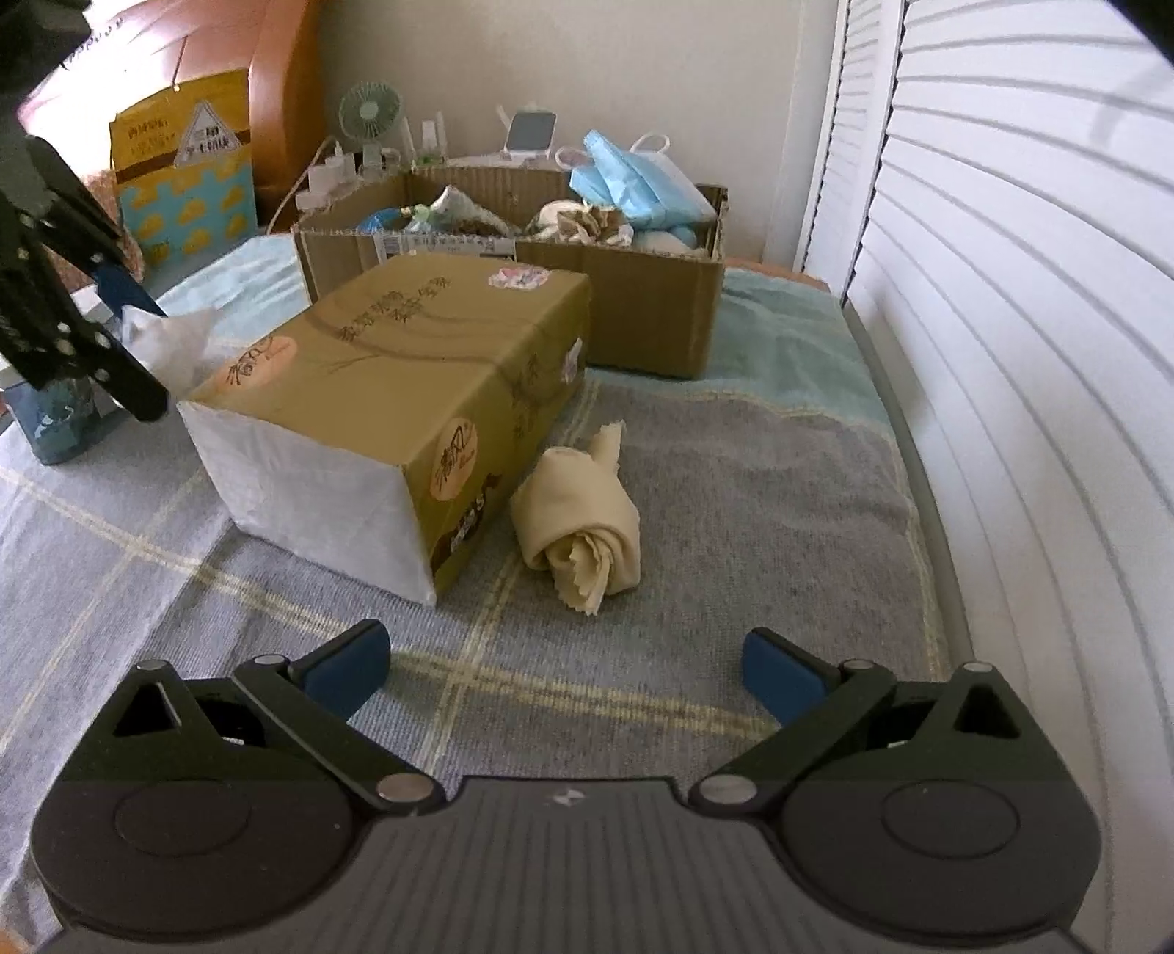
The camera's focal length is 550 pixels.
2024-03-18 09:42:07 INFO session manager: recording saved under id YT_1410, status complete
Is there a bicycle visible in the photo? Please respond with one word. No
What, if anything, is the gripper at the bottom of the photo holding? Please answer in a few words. Nothing; its jaws are open
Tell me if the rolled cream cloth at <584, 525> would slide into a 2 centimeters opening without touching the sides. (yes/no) No.
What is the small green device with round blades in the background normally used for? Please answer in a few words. Blowing air for cooling
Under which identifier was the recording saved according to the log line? The recording was saved under the identifier YT_1410.
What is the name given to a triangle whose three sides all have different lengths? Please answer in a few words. A scalene triangle
